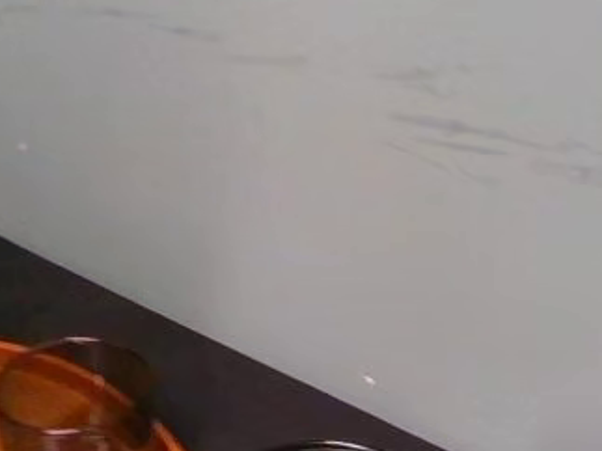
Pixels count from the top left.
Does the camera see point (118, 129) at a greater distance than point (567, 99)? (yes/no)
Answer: Yes.
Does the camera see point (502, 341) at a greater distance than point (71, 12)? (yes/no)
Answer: No.
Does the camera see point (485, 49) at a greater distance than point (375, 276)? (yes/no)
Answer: No.
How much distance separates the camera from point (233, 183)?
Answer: Around 42.8cm.
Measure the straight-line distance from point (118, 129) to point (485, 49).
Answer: Around 24.5cm.
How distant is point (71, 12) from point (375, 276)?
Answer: Around 25.1cm.
